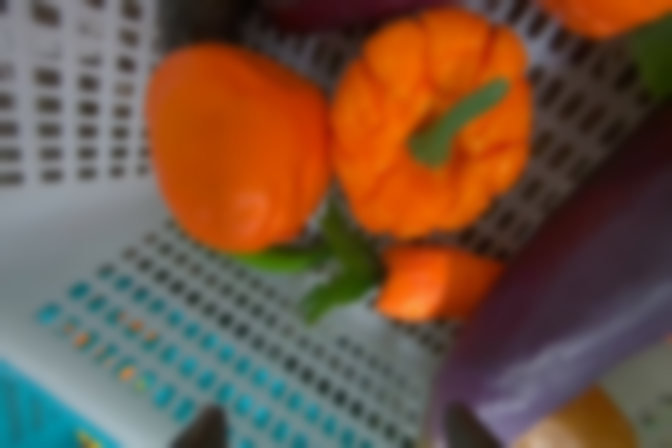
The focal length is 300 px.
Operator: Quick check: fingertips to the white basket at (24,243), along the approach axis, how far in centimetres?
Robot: Estimated 5.9 centimeters.
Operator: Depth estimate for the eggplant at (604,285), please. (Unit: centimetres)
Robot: Maybe 8.8 centimeters.
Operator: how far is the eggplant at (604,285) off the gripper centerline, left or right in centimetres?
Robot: Estimate: 8.1 centimeters to the right.
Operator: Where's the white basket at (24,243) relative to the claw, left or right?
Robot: Left!
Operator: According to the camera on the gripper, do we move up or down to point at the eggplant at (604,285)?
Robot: Shift up, then it points at the eggplant at (604,285).
